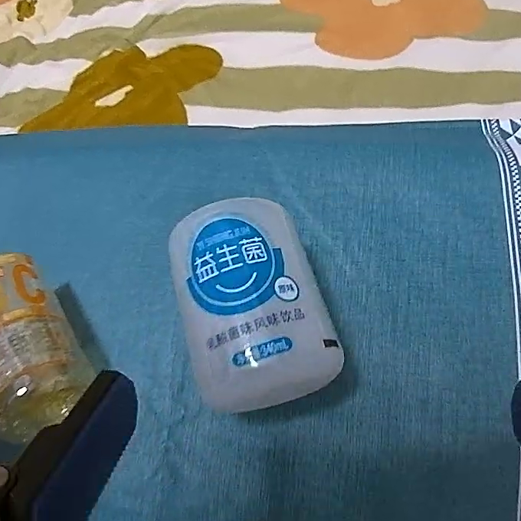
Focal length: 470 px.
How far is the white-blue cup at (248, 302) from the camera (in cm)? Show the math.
Actual size ≈ 5.4 cm
Edge pixels: (183, 322), (316, 283)
Apparent size = √((316 - 183)² + (322 - 283)²) = 139 px
Distance = focal length × actual size / apparent size = 470 × 5.4 / 139 = 18.3 cm
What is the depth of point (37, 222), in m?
0.265
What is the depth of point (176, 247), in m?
0.188
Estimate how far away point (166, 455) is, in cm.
20.2
